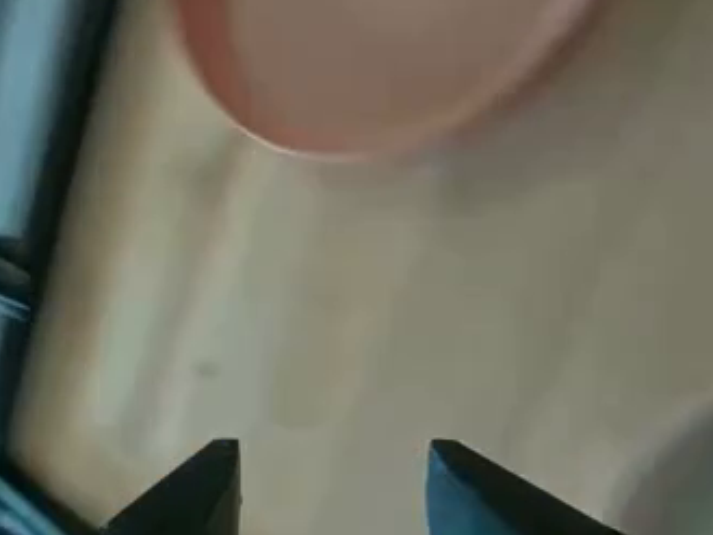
Prompt: Please report the left/right offset of the pink plate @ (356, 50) from the gripper. Tell me briefly.
Response: 21 mm to the right or so.

Prompt: How big a vertical shift, in the gripper's own frame, aims the gripper at the pink plate? Tell me briefly.
Response: Looks like 73 mm up.

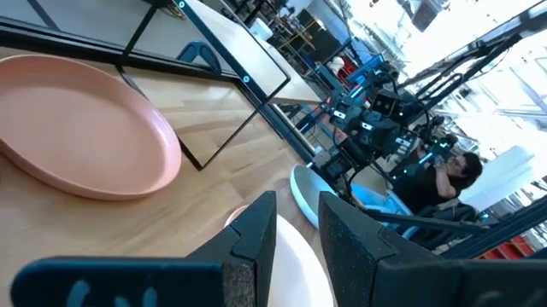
Prompt: Please report the left/right offset of the terracotta plate @ (88, 136) from the gripper. Tell me briefly.
Response: 207 mm to the left or so.

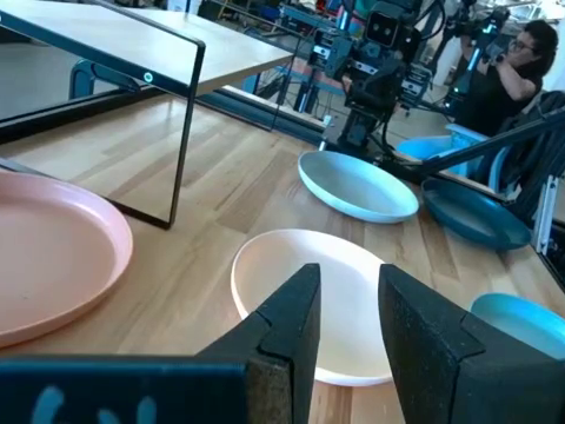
Prompt: Please report the left/right offset of the pink plate @ (38, 242) from the gripper. Tell me briefly.
Response: 239 mm to the left or so.

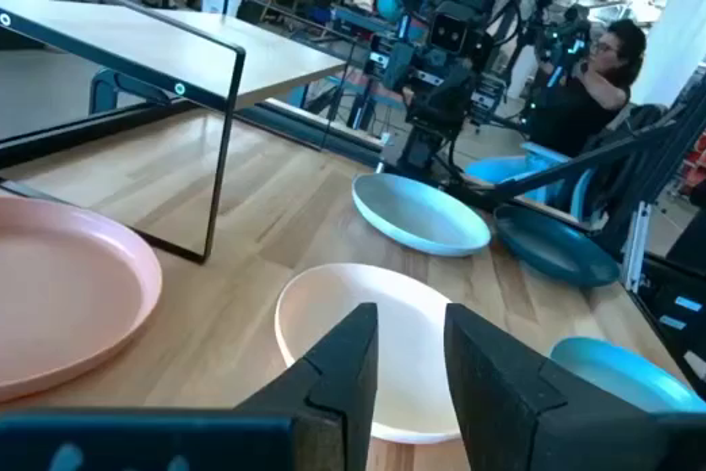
Prompt: Please report the left/right offset of the pink plate @ (53, 275) from the gripper. Tell me briefly.
Response: 240 mm to the left or so.

